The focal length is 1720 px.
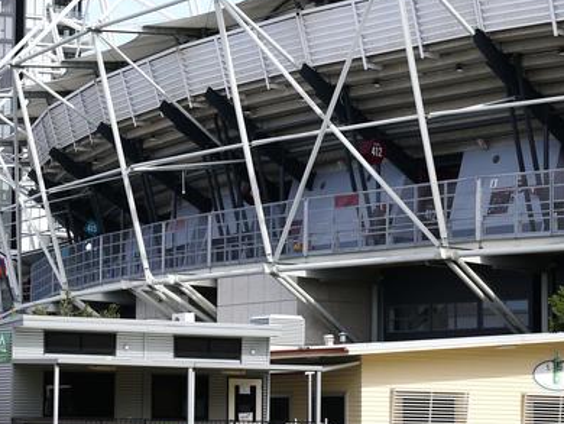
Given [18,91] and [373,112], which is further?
[18,91]

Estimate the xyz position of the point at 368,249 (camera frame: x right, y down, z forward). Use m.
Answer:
(2.82, 1.23, 56.85)

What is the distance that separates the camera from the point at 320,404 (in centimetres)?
4508

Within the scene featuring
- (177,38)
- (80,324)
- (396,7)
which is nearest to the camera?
(80,324)

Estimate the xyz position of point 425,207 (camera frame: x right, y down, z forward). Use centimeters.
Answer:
(465, -14, 5600)

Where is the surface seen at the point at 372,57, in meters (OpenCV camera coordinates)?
(3.01, -5.17, 57.66)

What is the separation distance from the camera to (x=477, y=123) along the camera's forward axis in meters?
59.2

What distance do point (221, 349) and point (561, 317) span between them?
34.3ft

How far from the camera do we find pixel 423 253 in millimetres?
54257

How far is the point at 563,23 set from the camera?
174 feet

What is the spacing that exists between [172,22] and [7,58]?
11386 mm

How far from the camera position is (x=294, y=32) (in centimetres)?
6013

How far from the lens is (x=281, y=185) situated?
65802 mm

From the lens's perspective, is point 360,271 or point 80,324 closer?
point 80,324

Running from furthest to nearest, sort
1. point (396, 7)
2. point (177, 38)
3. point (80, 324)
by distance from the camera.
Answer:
point (177, 38), point (396, 7), point (80, 324)

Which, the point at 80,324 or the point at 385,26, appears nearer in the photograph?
the point at 80,324

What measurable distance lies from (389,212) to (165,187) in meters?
19.2

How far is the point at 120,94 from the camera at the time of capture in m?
69.0

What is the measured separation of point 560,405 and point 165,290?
76.5 ft

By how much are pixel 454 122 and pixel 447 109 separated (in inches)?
21.3

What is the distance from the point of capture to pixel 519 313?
56171mm

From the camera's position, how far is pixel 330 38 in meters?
58.9

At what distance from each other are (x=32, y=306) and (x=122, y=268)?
7115 mm
